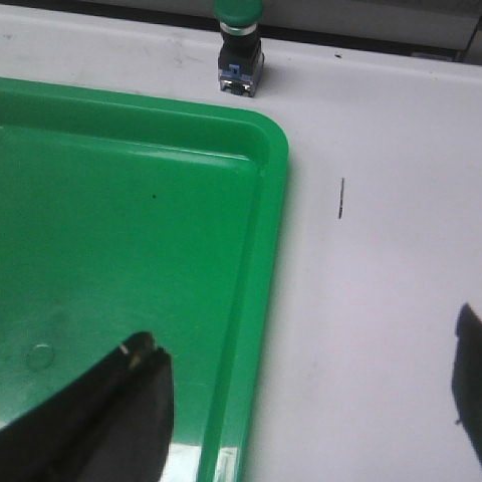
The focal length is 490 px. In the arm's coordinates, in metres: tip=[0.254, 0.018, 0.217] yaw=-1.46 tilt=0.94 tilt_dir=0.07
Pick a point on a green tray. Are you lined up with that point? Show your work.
Green tray: pixel (132, 206)
Spot straight below the gripper: (294, 475)
Gap right in the image ≈ -0.116 m
Gap up in the image ≈ 0.175 m
Image right, in the arm's axes = (cos(yaw), sin(yaw)) = (cos(-1.46), sin(-1.46)) = (0.111, -0.994)
Image up, in the arm's axes = (-sin(yaw), cos(yaw)) = (0.994, 0.111)
Move = gap right × image right + gap up × image up = -0.116 × (0.111, -0.994) + 0.175 × (0.994, 0.111) = (0.161, 0.135) m
Goal = tip + move = (0.254, 0.018) + (0.161, 0.135) = (0.415, 0.153) m
Distance to move = √(0.161² + 0.135²) = 0.210 m
Lined up (within 0.02 m)? 0.210 ≥ 0.02, so no
